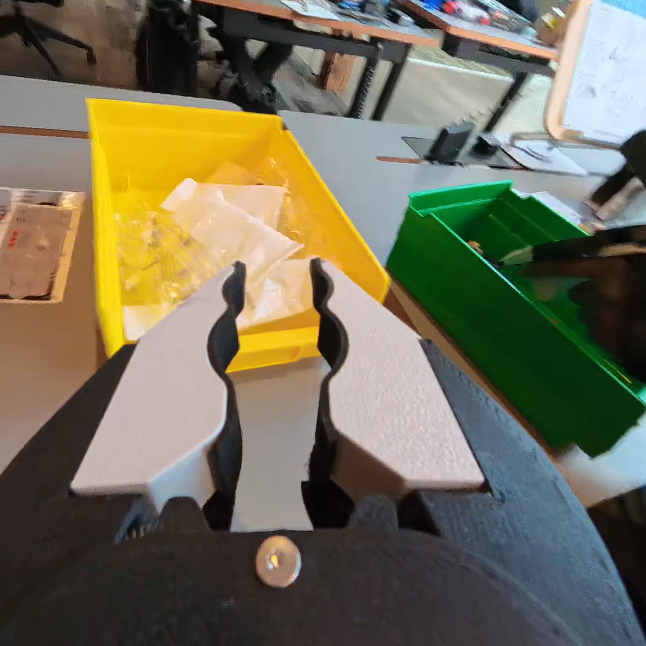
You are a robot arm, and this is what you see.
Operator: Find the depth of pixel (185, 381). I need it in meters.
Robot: 0.081
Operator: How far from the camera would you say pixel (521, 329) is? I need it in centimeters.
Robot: 37.4
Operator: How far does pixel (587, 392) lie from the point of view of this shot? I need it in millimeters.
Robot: 346
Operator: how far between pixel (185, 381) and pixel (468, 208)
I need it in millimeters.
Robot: 526
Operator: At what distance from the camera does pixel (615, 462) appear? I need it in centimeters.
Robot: 41.5
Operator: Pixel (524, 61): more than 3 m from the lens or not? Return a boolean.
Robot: false
